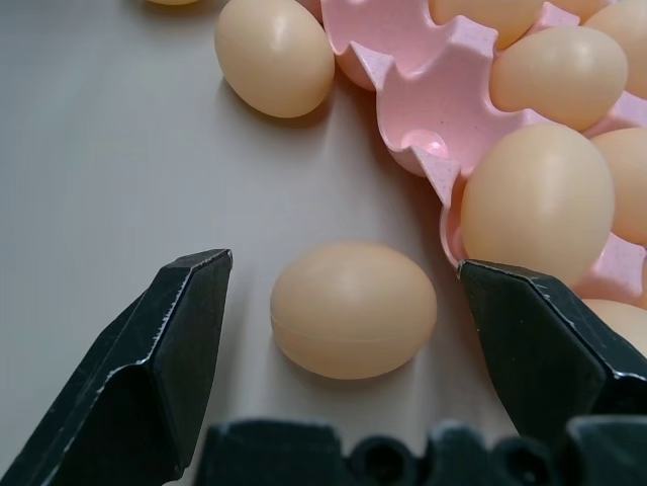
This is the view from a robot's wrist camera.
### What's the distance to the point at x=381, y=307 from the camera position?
~9.9 cm.

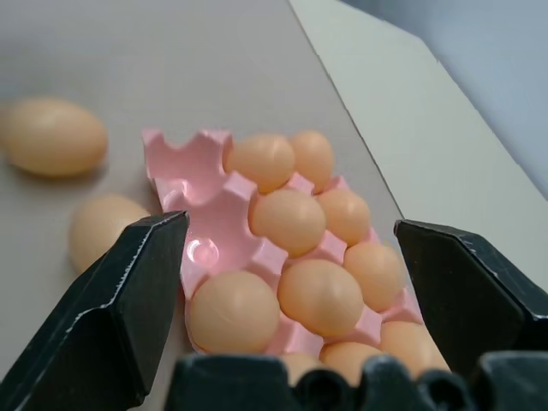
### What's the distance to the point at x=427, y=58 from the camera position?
~67.6 cm.

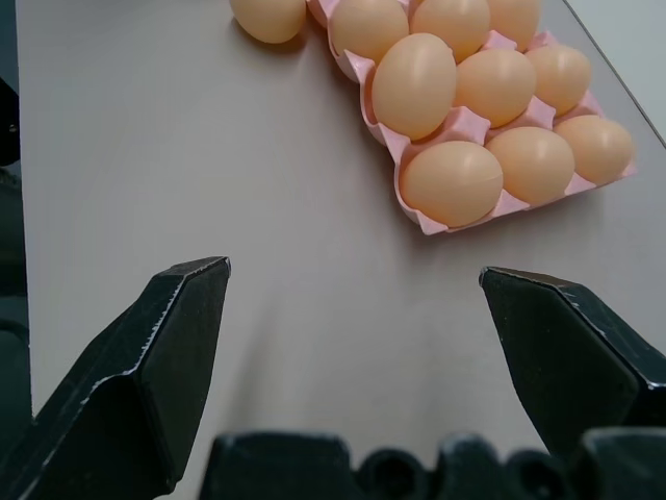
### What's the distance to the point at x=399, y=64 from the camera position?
~18.1 cm.

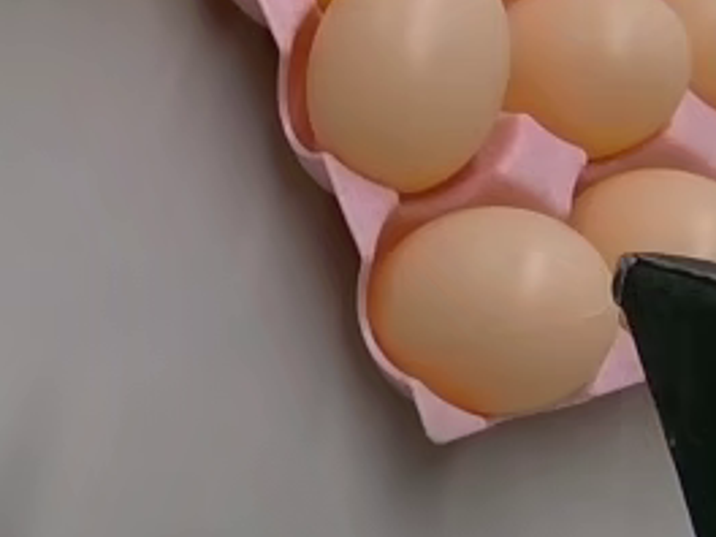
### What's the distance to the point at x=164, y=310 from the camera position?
~20.6 cm.

